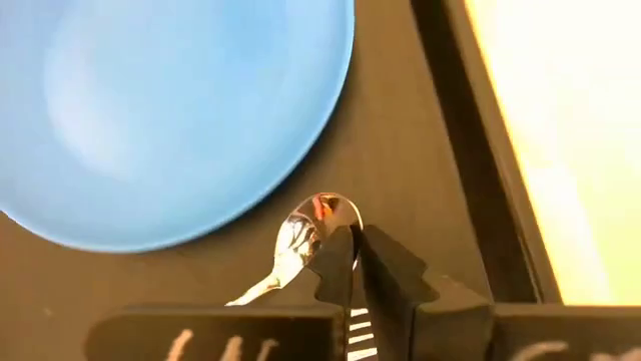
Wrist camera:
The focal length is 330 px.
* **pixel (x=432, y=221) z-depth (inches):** 6
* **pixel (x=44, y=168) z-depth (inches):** 7
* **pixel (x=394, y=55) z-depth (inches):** 7
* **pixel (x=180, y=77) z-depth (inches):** 8
